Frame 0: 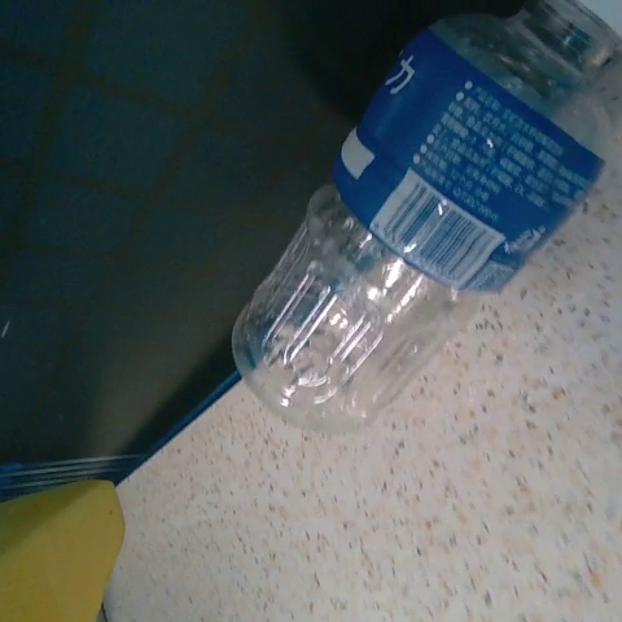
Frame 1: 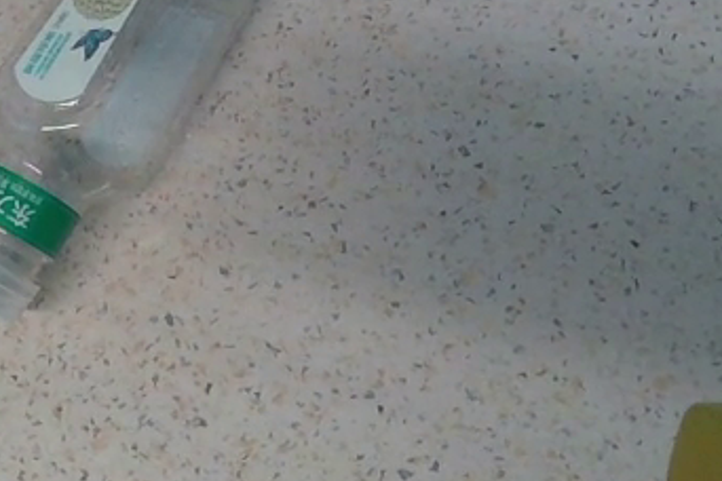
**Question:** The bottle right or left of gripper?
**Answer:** left

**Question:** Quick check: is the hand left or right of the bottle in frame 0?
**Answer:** left

